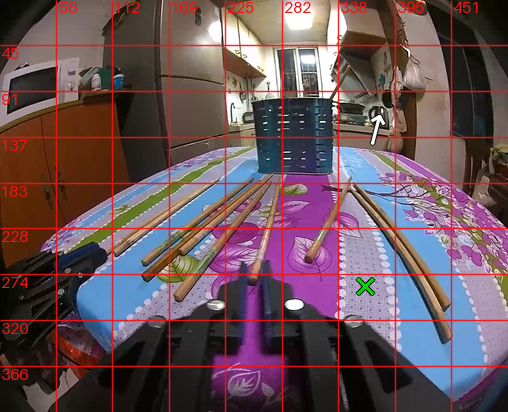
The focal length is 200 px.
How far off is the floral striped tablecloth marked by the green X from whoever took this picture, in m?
Approximately 0.109 m.
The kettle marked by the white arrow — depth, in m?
Approximately 1.258 m.
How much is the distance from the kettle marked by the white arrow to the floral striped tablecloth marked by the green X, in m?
It's about 1.777 m.
